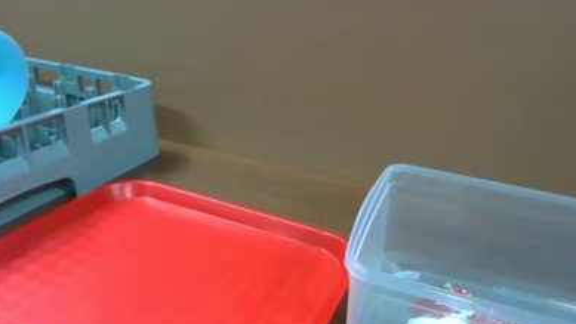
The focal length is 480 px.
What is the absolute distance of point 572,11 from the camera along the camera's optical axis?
0.47 m

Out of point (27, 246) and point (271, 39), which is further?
point (271, 39)

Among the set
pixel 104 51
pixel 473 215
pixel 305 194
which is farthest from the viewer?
pixel 104 51

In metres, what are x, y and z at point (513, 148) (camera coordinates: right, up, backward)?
(0.257, 0.015, -0.543)

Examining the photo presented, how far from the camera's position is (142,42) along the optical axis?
2.241 feet

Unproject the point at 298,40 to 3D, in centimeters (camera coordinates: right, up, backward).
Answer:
(1.3, 14.8, -59.5)

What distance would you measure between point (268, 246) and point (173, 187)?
14.1 cm

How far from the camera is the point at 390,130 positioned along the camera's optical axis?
59.1cm

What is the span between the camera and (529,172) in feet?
1.79

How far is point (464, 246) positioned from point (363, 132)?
8.85 inches

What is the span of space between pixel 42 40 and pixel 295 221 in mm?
529

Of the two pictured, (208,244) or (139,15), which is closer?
(208,244)

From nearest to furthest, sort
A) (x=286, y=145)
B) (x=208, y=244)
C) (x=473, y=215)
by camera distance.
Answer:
(x=473, y=215) → (x=208, y=244) → (x=286, y=145)

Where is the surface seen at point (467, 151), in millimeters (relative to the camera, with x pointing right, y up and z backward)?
(212, 12, -564)

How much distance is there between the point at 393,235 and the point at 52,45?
60.6cm

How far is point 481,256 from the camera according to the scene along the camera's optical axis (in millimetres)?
419

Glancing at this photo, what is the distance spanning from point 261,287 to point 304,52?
1.022ft

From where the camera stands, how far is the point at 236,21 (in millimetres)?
618

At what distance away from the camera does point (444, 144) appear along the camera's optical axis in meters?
0.57

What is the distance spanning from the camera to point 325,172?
0.65 m

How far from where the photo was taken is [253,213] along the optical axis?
0.50 metres

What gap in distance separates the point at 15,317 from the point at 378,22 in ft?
1.49

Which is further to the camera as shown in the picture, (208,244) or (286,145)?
(286,145)
